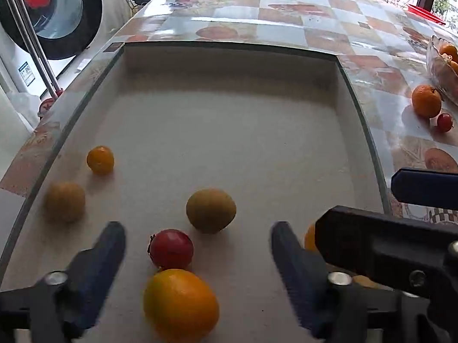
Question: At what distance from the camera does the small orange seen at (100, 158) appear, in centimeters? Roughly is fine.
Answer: 17 centimeters

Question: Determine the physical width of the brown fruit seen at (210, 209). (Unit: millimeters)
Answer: 24 millimeters

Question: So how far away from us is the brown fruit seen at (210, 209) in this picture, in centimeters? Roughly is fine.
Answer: 13 centimeters

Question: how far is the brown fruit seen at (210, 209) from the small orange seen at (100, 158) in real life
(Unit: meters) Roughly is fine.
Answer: 0.09 meters

